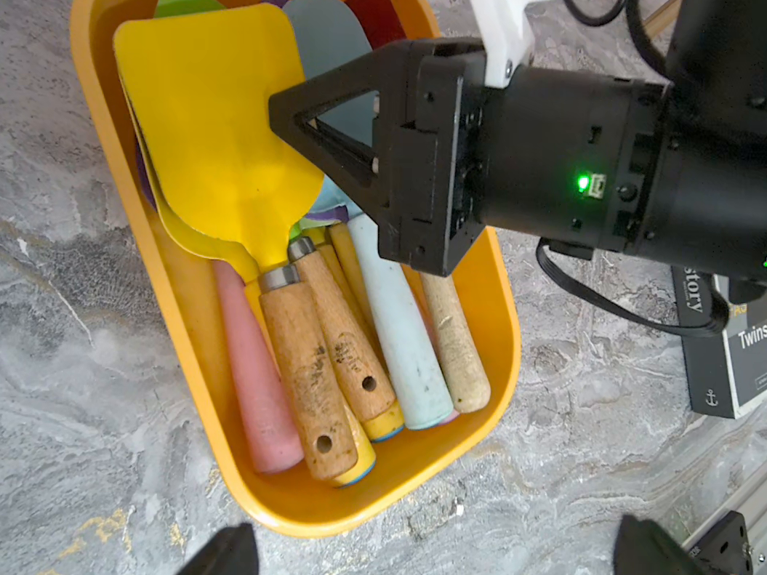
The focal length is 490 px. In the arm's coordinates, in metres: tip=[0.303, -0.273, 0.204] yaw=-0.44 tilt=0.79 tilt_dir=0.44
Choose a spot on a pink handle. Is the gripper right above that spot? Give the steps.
Pink handle: pixel (272, 437)
Spot straight below the gripper: (252, 415)
Gap right in the image ~ 0.009 m
Gap up in the image ~ -0.010 m
Image right, in the arm's axes = (cos(yaw), sin(yaw)) = (cos(-0.44), sin(-0.44)) = (0.905, -0.426)
Image up, in the arm's axes = (-sin(yaw), cos(yaw)) = (0.426, 0.905)
Move = gap right * image right + gap up * image up = 0.009 * (0.905, -0.426) + (-0.010) * (0.426, 0.905) = (0.004, -0.013) m
Goal = tip + move = (0.303, -0.273) + (0.004, -0.013) = (0.307, -0.286) m
Length of the move = sqrt(0.004**2 + (-0.013)**2) = 0.014 m
Lined up (within 0.02 m)? 0.014 < 0.02, so yes
